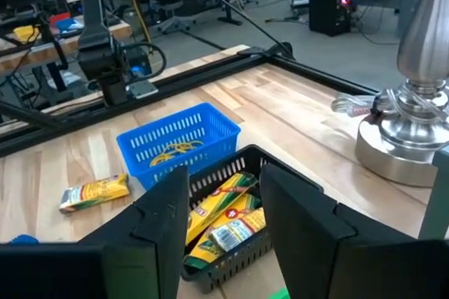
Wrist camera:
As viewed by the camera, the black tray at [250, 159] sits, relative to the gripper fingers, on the right.
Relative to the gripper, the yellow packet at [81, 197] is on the left.
